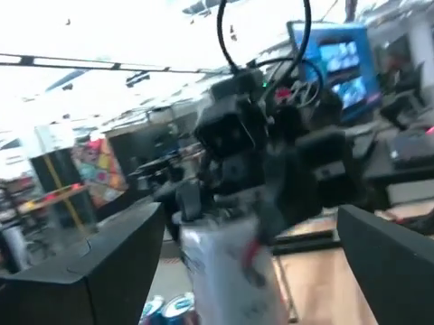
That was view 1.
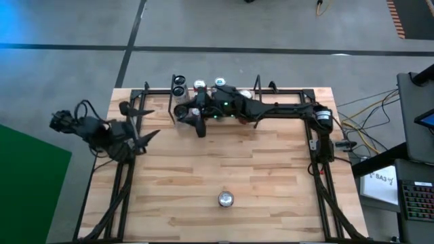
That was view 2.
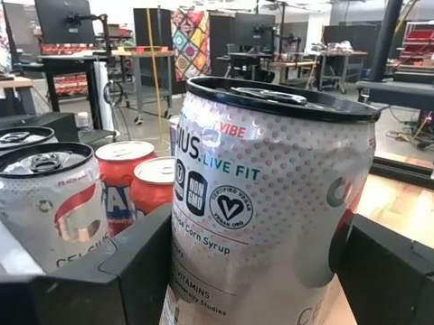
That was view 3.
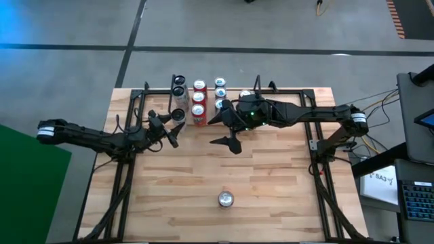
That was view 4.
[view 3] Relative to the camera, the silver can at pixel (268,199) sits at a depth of 6.5 cm.
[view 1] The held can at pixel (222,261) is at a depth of 17.3 cm.
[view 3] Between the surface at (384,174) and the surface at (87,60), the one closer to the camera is the surface at (384,174).
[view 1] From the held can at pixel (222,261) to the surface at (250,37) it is 504.7 cm.
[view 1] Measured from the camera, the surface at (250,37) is 473.6 cm away.
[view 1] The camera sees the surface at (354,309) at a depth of 53.3 cm.
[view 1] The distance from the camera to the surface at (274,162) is 22.0 cm.
